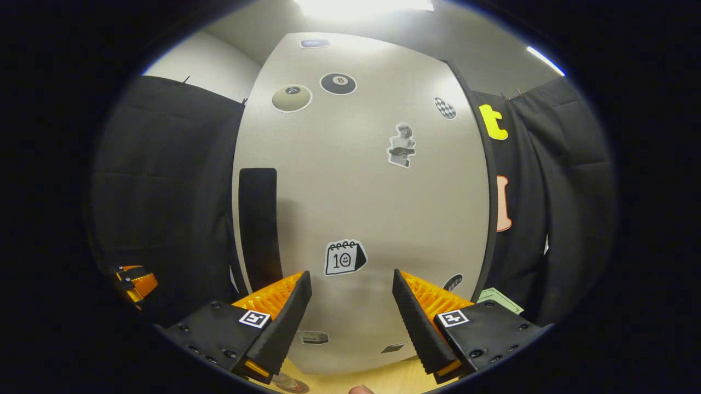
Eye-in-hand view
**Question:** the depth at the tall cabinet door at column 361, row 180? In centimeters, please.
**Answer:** Measured from the camera, the tall cabinet door at column 361, row 180 is 17.0 cm away.

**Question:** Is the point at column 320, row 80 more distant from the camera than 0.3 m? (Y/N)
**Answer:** N

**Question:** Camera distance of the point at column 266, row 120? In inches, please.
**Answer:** The distance from the camera to the point at column 266, row 120 is 5.8 in.

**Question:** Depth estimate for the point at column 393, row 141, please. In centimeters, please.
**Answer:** The camera is separated from the point at column 393, row 141 by 18.0 cm.

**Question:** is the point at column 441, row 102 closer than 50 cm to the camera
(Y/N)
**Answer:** Y

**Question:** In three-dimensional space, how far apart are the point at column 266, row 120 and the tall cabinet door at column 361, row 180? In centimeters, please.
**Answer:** The tall cabinet door at column 361, row 180 lies at a distance from the point at column 266, row 120 of about 12.3 cm.

